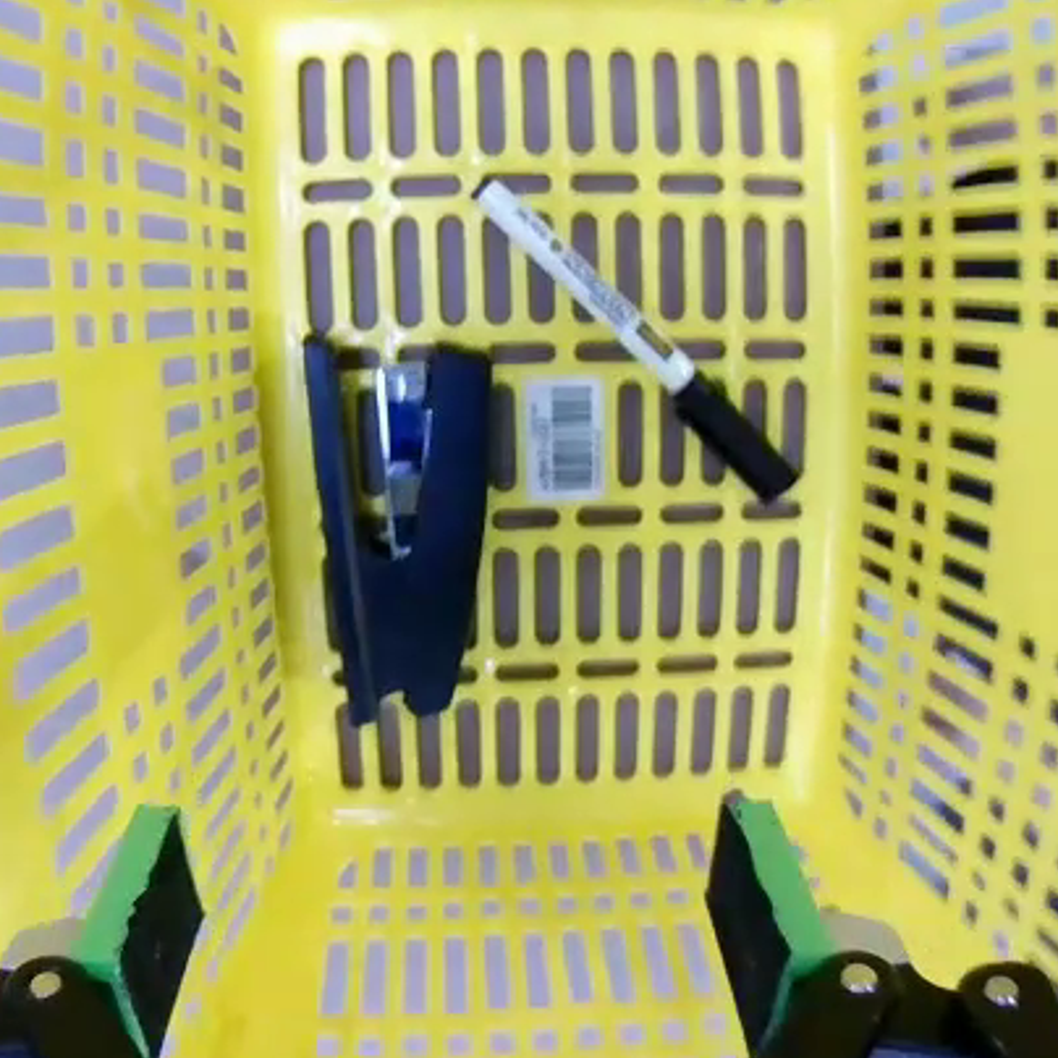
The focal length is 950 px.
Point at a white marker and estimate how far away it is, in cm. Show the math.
Pixel: (708, 412)
Endpoints: (484, 187), (786, 488)
Size in the image = √((786 - 484)² + (488 - 187)²) = 426 px
Real size ≈ 13.3 cm
Depth = focal length × real size / size in the image = 950 × 13.3 / 426 = 29.7 cm
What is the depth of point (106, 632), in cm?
18.5
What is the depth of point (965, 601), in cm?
23.5
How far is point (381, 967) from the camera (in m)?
0.264
